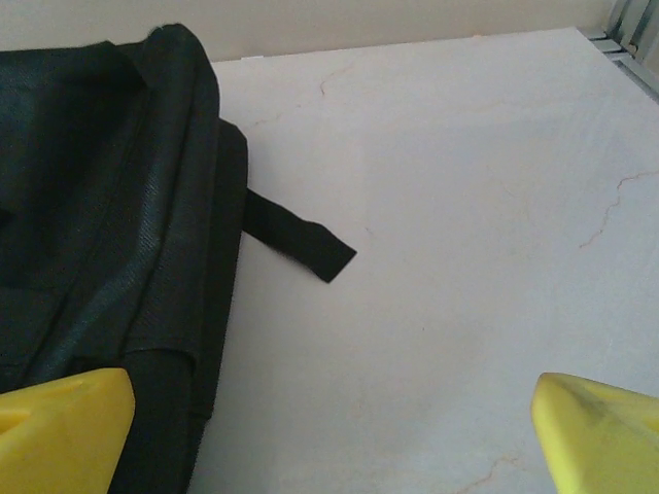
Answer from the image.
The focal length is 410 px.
depth reading for the spot at pixel (615, 407): 7 centimeters.
the spot at pixel (534, 363) observed depth: 17 centimeters.
depth to the spot at pixel (207, 108): 20 centimeters.
the spot at pixel (635, 60) camera range: 36 centimeters.
dist the spot at pixel (635, 60) to the spot at pixel (534, 363): 35 centimeters.
3D dist the spot at pixel (207, 108) to the spot at pixel (615, 407): 19 centimeters.
